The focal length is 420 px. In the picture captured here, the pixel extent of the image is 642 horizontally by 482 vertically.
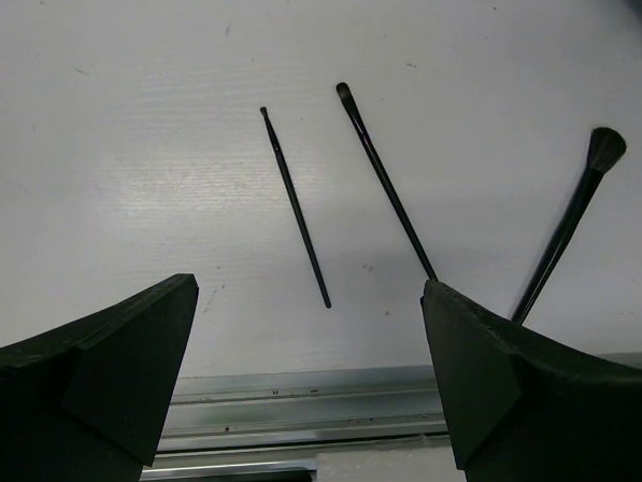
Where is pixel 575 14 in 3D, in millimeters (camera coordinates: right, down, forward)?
(197, -175, 321)

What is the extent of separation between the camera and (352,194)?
330 millimetres

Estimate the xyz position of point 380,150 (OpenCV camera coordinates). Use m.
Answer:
(0.046, -0.071, 0.328)

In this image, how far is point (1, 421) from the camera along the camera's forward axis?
2.44 inches

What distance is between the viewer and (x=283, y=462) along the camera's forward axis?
1.147 ft

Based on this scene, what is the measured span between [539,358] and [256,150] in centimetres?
28.0

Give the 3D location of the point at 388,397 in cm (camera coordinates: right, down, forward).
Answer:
(5.7, 13.1, 35.3)

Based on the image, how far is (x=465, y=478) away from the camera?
0.340 feet

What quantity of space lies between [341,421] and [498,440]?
0.971ft

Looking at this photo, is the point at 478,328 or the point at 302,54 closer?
the point at 478,328

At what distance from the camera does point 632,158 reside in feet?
1.087

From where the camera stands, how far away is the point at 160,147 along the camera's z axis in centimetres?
32.5

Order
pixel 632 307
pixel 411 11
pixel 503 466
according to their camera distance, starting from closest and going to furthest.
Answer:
1. pixel 503 466
2. pixel 411 11
3. pixel 632 307

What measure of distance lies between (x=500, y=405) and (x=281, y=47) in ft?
0.998

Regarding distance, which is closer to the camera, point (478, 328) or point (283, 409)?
point (478, 328)

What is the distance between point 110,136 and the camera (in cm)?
32.4

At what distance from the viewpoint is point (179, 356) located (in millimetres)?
137

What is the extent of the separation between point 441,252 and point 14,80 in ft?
1.164

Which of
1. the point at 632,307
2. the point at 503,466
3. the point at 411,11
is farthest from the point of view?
the point at 632,307

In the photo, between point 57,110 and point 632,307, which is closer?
point 57,110

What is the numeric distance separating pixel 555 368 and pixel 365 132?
275mm

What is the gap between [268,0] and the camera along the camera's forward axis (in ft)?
1.040

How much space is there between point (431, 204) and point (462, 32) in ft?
0.439
